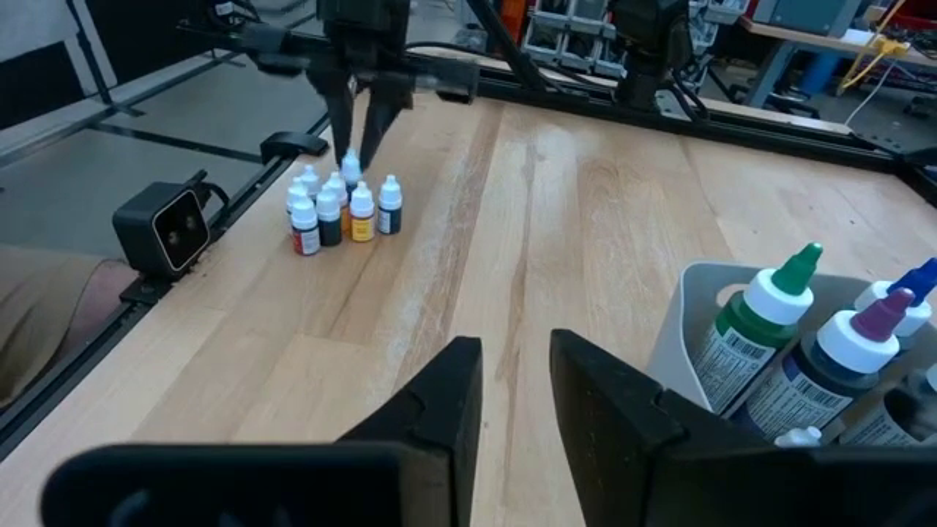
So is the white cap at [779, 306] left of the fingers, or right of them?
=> The white cap at [779, 306] is positioned to the gripper's right.
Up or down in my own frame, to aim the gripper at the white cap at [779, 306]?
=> In the end effector's frame, the vertical direction toward the white cap at [779, 306] is down.
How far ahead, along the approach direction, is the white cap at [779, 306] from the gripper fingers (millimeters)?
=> The remaining forward travel before the fingers are even with the white cap at [779, 306] is 110 mm.
